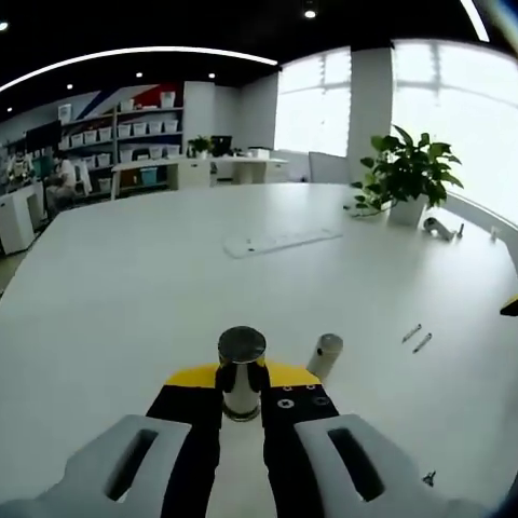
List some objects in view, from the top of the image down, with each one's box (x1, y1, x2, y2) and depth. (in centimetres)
1. white storage bin: [160, 92, 176, 108]; 379.8 cm
2. white storage bin: [164, 120, 179, 134]; 412.0 cm
3. white storage bin: [148, 121, 163, 134]; 397.4 cm
4. white storage bin: [118, 124, 132, 138]; 371.1 cm
5. green potted plant: [352, 125, 463, 226]; 58.7 cm
6. white storage bin: [99, 126, 112, 141]; 358.7 cm
7. white storage bin: [83, 130, 97, 145]; 349.3 cm
8. green potted plant: [189, 136, 212, 159]; 287.2 cm
9. white storage bin: [149, 146, 164, 160]; 425.8 cm
10. white storage bin: [120, 150, 133, 163]; 399.2 cm
11. white storage bin: [97, 153, 111, 167]; 381.6 cm
12. white storage bin: [98, 178, 112, 192]; 393.8 cm

